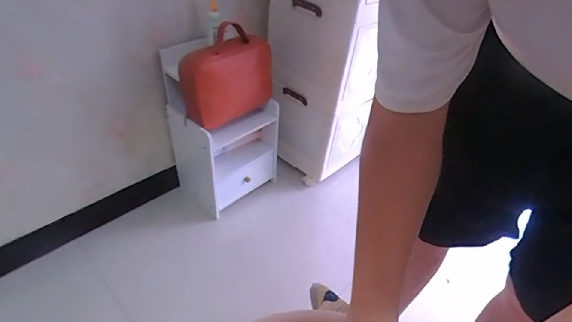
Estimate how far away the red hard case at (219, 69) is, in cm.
116.8
